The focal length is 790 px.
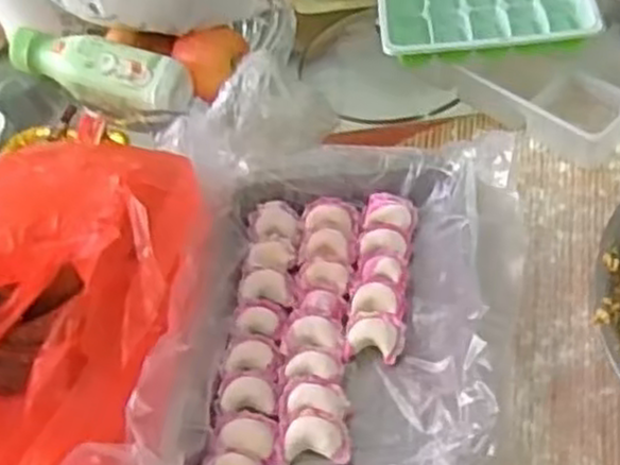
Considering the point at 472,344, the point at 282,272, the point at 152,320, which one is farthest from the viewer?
the point at 282,272

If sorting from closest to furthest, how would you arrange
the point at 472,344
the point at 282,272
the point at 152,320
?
the point at 472,344 → the point at 152,320 → the point at 282,272

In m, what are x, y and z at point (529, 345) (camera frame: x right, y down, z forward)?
(0.163, 0.084, 0.565)

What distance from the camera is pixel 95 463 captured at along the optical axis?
49.4cm

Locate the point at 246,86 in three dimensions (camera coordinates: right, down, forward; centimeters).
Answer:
(-4.9, -12.3, 70.2)

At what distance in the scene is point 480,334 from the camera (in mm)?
514

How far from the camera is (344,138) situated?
2.403 ft

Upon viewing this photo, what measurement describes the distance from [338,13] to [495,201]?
1.301 ft

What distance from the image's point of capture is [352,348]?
0.581 meters

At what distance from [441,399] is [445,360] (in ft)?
0.119

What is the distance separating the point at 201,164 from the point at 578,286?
33.2 centimetres

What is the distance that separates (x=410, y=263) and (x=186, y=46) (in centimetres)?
29.6

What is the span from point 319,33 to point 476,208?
1.268ft

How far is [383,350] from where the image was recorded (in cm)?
57.3

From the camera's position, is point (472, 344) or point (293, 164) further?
point (293, 164)

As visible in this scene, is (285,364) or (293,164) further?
(293,164)

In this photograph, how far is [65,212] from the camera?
0.589m

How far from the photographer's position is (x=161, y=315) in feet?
1.902

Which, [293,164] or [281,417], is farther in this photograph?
[293,164]

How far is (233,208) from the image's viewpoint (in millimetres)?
669

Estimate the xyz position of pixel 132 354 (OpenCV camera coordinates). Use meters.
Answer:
(-0.116, 0.083, 0.561)

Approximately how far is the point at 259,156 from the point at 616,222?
32.4 centimetres

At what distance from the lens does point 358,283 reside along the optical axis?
0.620 meters
